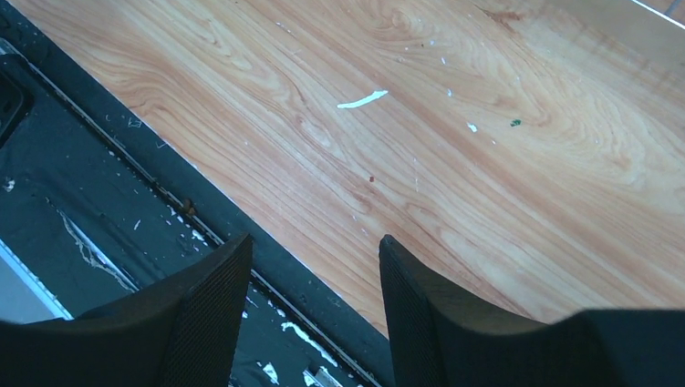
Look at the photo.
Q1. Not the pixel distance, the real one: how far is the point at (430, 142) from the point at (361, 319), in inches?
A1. around 4.8 in

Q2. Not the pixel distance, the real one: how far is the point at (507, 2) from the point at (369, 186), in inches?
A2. around 5.6 in

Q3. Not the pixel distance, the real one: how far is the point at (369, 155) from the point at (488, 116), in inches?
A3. around 3.0 in

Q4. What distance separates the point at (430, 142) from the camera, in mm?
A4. around 249 mm

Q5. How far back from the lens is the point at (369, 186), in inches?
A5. around 10.1 in

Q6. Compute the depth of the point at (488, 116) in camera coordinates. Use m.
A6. around 0.243 m

